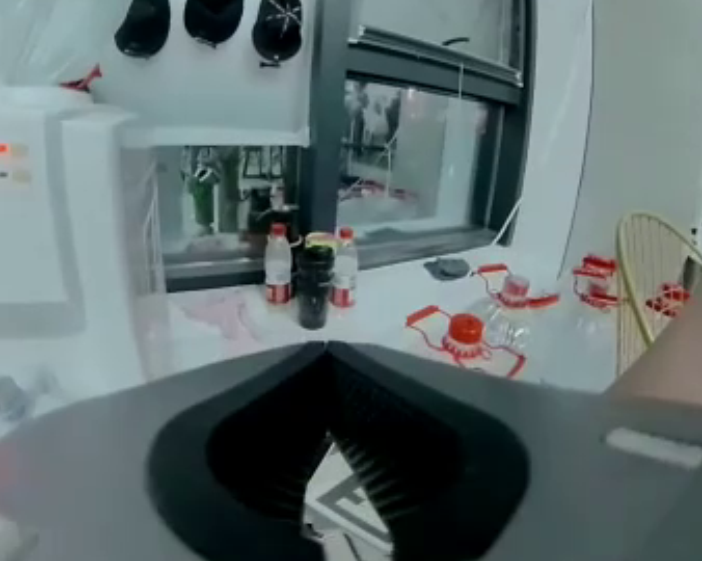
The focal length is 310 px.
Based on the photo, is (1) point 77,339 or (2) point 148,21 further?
(2) point 148,21

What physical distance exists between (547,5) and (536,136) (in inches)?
21.84

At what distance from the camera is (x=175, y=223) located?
821 mm

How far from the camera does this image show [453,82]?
0.882 metres

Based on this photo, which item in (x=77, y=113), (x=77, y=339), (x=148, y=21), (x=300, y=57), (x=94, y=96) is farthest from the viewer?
(x=300, y=57)

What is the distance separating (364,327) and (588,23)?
4.281 feet

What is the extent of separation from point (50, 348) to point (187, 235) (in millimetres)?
799

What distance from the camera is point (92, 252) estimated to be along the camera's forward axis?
133 mm

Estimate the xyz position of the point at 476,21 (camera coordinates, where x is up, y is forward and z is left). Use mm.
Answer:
(891, 837, -487)

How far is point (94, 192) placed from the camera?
0.122 meters

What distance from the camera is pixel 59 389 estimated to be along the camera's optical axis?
156 mm

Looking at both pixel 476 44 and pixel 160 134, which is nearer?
pixel 160 134

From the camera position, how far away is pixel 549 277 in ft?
3.669

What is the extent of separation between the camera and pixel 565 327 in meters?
0.706

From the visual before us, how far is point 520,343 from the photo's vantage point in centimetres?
64.4

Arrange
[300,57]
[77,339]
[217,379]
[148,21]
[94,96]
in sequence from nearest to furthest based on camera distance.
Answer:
[217,379], [77,339], [148,21], [94,96], [300,57]

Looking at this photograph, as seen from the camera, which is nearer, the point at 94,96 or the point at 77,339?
the point at 77,339

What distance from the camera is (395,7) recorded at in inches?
26.81

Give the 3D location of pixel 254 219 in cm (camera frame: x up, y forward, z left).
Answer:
(18.2, 93.0, 30.0)

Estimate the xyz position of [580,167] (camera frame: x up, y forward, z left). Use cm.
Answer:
(36.4, 97.8, -86.2)

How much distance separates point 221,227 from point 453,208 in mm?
956

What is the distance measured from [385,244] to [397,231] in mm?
100

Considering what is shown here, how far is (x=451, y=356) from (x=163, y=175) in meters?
0.822
